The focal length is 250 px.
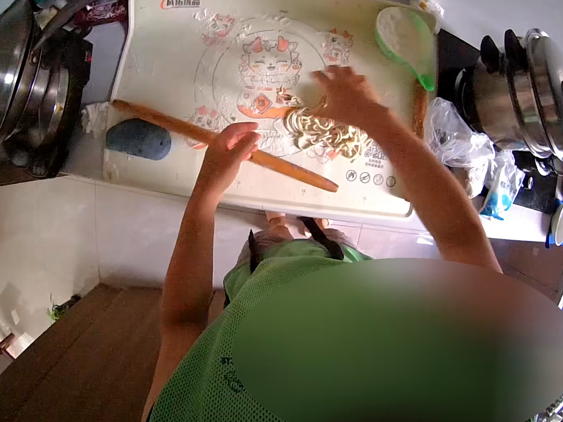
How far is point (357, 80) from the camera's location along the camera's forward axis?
33.4 centimetres

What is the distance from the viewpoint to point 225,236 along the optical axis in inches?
50.15

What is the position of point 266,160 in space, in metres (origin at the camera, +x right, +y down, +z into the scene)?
(-0.028, -0.091, 0.453)

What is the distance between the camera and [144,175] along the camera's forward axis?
47.4cm

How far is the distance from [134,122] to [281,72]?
32.0 cm

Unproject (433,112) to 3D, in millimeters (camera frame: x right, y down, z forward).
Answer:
(311, -196, 420)

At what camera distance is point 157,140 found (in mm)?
452

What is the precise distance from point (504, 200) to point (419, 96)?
384 millimetres

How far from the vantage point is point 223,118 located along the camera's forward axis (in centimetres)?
45.1

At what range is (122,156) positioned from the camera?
458mm

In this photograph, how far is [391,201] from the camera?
0.509 metres

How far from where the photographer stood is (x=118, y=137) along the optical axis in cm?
44.4

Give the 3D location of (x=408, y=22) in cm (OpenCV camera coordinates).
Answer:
(25.8, -38.3, 36.3)

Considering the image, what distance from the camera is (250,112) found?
17.83 inches

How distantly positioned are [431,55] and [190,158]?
1.829 ft
